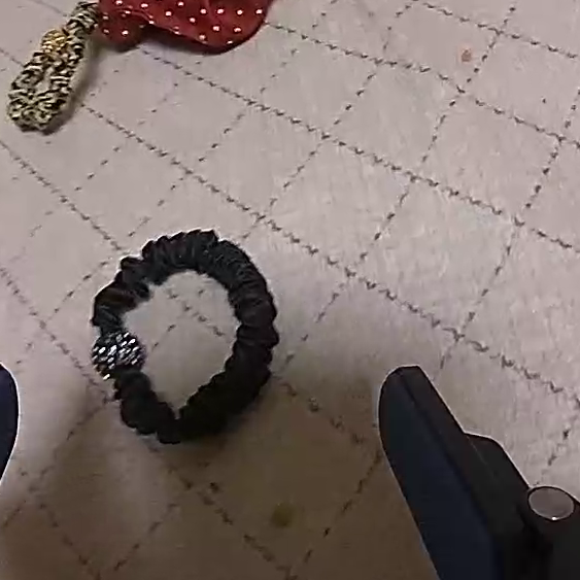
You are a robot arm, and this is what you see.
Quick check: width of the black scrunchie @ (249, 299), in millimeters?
52 mm
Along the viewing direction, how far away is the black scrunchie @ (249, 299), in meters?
0.163 m
